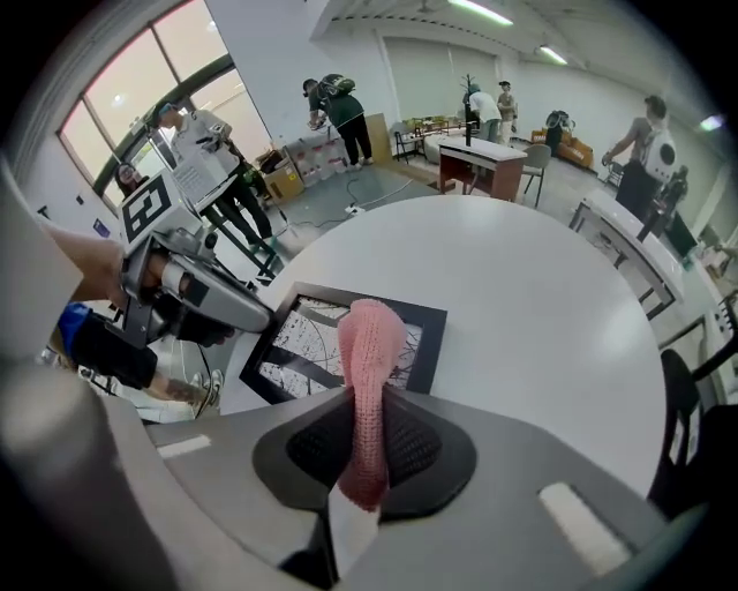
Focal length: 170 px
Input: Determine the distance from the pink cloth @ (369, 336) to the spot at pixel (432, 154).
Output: My estimate is 3.839 meters.
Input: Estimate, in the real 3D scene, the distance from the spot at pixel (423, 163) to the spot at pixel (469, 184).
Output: My estimate is 2.203 meters.
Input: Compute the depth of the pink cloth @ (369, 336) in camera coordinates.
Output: Roughly 0.093 meters.
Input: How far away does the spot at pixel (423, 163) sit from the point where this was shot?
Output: 2.741 meters or so.
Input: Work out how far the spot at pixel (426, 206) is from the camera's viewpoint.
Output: Roughly 0.236 meters.
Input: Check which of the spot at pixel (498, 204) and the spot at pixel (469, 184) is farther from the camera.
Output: The spot at pixel (469, 184) sits farther back.
